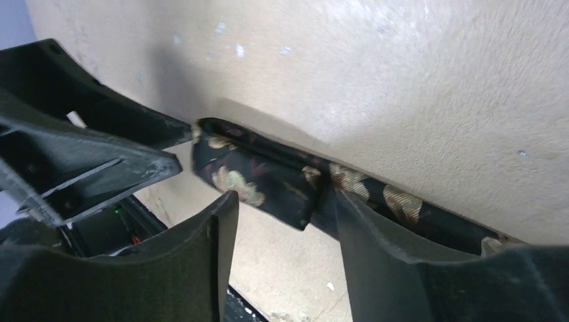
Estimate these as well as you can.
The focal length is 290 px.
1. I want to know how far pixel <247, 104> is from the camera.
0.191 m.
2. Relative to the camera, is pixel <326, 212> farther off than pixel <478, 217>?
Yes.
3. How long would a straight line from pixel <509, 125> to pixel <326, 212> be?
0.093 m.
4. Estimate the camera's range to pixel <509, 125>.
0.104 m.
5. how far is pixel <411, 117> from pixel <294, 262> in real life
0.138 m.
